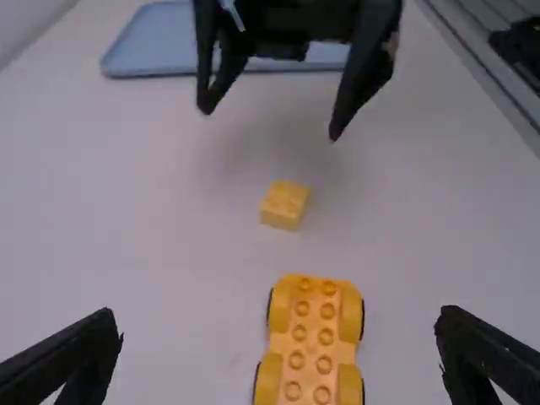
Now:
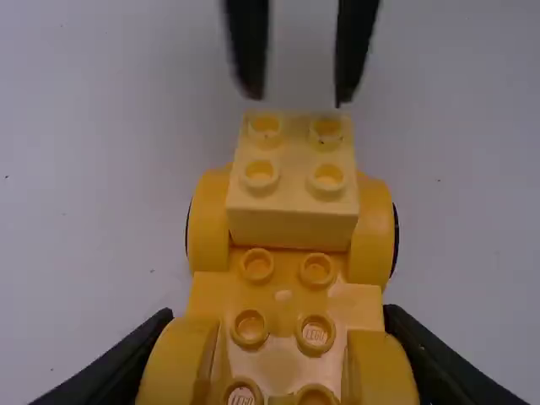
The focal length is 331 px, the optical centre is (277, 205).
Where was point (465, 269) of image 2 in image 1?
[400, 326]
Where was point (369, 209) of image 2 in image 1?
[343, 301]
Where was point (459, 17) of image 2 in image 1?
[407, 156]
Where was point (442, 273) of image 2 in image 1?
[388, 328]
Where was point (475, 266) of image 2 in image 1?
[406, 324]
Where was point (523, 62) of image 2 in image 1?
[445, 189]
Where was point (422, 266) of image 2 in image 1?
[377, 325]
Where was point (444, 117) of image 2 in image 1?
[394, 232]
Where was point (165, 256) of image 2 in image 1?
[244, 324]
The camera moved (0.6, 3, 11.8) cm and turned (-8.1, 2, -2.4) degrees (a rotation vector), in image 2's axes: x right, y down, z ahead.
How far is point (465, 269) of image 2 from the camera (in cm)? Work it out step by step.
In image 1: (400, 326)
Lens distortion: small
With the camera's turn undone = (400, 326) rotated by (8.1, -2, 2.4) degrees = (378, 279)
Parallax in x = 378 - 465 = -87 px
Pixels from centre = 378 - 277 = 101 px
Depth = (focal length · move right - pixels from centre · move ahead) / parallax = (331 · 0.6 - 101 · 11.8) / (-87) = (198.6 - 1191.8) / (-87) = -993.2 / (-87) = 11.4 cm
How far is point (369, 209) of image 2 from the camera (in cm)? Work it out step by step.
In image 1: (343, 301)
Lens distortion: small
With the camera's turn undone = (343, 301) rotated by (8.1, -2, 2.4) degrees = (326, 254)
Parallax in y = 254 - 209 = 45 px
Pixels from centre = 254 - 205 = 49 px
Depth = (focal length · move down - pixels from centre · move ahead) / parallax = (331 · 3 - 49 · 11.8) / 45 = (993 - 578.2) / 45 = 414.8 / 45 = 9.2 cm
